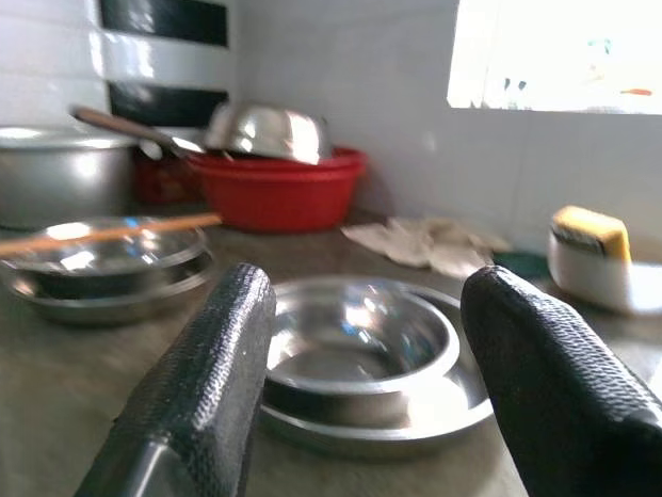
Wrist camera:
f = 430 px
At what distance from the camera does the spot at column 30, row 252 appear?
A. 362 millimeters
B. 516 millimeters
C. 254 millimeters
A
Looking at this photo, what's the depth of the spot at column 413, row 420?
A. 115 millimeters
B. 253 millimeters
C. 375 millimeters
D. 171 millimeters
B
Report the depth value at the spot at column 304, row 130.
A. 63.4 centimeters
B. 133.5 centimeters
A
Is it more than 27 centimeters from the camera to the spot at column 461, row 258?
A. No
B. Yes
B
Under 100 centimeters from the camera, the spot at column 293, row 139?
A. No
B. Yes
B
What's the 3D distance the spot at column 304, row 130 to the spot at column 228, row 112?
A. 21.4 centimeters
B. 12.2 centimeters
B
